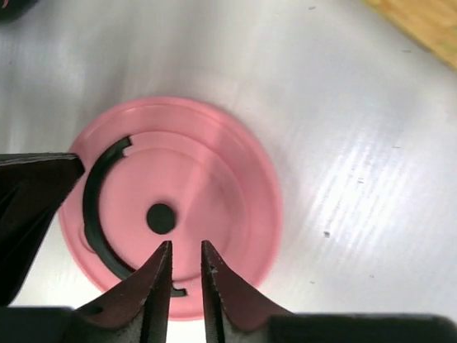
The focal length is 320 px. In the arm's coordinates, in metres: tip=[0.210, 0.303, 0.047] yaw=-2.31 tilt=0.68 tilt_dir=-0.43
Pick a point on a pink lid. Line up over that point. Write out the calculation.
Pink lid: at (182, 175)
Spot straight below the gripper: (194, 230)
Error right in the image ≈ -0.006 m
Error up in the image ≈ 0.029 m
Image right, in the arm's axes = (cos(yaw), sin(yaw)) = (cos(-2.31), sin(-2.31)) = (-0.674, -0.739)
Image up, in the arm's axes = (-sin(yaw), cos(yaw)) = (0.739, -0.674)
Move = error right × image right + error up × image up = -0.006 × (-0.674, -0.739) + 0.029 × (0.739, -0.674) = (0.025, -0.015) m
New position = tip + move = (0.210, 0.303) + (0.025, -0.015) = (0.235, 0.288) m
Distance to move = √(0.025² + (-0.015)²) = 0.029 m
Lined up before moving (within 0.02 m)? 0.029 ≥ 0.02, so no
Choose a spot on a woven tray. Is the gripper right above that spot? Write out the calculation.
Woven tray: at (428, 20)
Spot straight below the gripper: (194, 230)
Error right in the image ≈ 0.089 m
Error up in the image ≈ 0.092 m
Image right, in the arm's axes = (cos(yaw), sin(yaw)) = (cos(-2.31), sin(-2.31)) = (-0.674, -0.739)
Image up, in the arm's axes = (-sin(yaw), cos(yaw)) = (0.739, -0.674)
Move = error right × image right + error up × image up = 0.089 × (-0.674, -0.739) + 0.092 × (0.739, -0.674) = (0.008, -0.128) m
New position = tip + move = (0.210, 0.303) + (0.008, -0.128) = (0.218, 0.175) m
Distance to move = √(0.008² + (-0.128)²) = 0.128 m
Lined up (within 0.02 m)? 0.128 ≥ 0.02, so no
